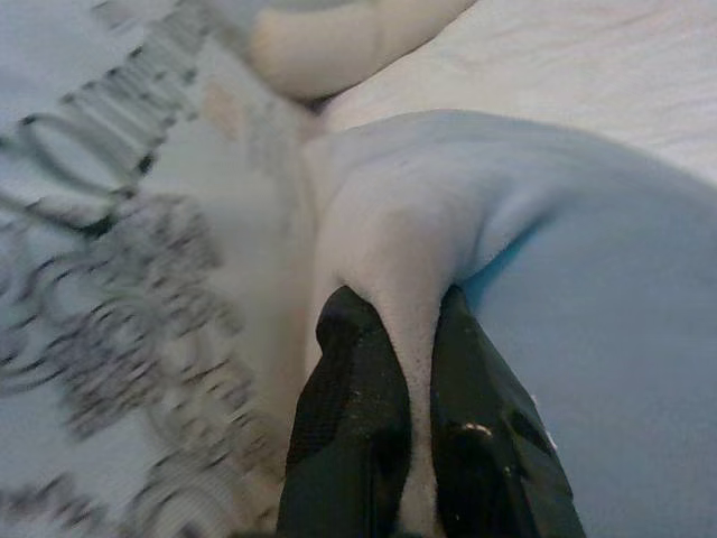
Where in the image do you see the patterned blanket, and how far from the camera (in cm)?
(124, 281), 17.4 cm

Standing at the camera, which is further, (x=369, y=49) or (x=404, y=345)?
(x=369, y=49)

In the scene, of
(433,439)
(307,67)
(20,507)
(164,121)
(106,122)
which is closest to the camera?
(433,439)

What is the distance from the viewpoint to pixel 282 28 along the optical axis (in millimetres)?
850

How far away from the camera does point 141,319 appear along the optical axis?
17.1 centimetres

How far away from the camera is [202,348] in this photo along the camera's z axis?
0.186 meters

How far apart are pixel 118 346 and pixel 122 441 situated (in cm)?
3.4

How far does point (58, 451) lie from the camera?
129mm

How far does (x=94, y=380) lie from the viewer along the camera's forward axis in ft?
0.485

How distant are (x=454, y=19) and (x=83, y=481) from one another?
3.157ft

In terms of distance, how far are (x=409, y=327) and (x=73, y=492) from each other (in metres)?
0.113

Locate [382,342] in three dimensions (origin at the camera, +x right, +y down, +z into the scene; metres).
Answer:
(0.003, 0.011, 0.069)

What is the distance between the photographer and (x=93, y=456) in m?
0.134

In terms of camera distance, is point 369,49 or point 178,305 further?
point 369,49

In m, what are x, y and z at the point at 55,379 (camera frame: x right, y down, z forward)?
(-0.093, 0.032, 0.139)

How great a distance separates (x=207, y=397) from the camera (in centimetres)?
17.2

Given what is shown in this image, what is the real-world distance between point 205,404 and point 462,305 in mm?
126

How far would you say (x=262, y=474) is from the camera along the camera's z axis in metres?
0.168
